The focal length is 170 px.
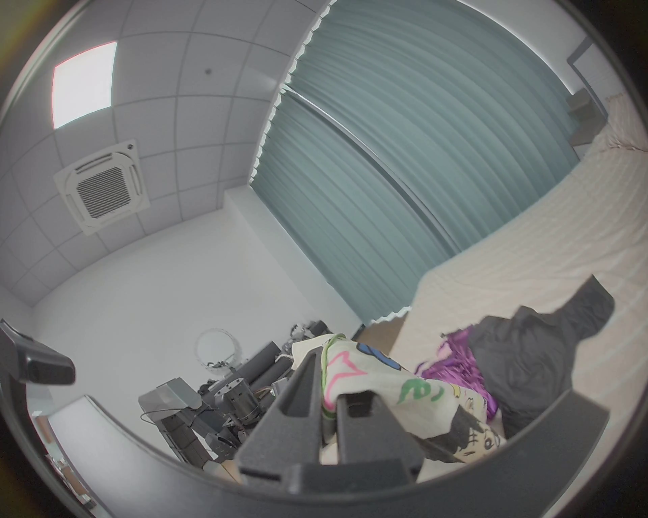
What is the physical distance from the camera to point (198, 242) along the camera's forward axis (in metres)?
2.202

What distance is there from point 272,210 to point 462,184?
95.68 inches

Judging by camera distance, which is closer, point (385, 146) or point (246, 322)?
point (385, 146)

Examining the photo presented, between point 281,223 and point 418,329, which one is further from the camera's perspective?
point 281,223

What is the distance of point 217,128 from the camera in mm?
1503

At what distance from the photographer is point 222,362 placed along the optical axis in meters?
1.649

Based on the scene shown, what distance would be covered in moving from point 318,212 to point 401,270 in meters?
1.168

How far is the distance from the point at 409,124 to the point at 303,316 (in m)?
2.504

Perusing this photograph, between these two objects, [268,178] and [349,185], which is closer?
[349,185]

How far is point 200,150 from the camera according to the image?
1591 millimetres

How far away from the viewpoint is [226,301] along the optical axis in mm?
2038

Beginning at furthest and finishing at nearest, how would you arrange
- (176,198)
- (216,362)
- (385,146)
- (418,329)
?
(176,198), (216,362), (385,146), (418,329)

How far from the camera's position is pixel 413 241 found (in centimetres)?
152.8

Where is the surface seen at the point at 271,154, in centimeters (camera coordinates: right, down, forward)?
(-70.6, -142.9, 212.9)

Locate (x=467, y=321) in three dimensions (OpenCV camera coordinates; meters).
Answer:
(0.555, 0.242, 0.527)

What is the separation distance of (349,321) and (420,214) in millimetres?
1670

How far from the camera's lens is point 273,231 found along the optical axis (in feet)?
8.195

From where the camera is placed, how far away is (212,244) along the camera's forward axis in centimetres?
229.6

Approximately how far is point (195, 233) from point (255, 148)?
1.547 metres

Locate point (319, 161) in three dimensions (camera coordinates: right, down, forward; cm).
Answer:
(-3.7, -106.0, 175.2)

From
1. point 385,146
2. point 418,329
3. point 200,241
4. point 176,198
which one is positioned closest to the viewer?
point 418,329

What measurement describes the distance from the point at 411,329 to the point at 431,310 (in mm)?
146

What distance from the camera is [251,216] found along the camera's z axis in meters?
2.432
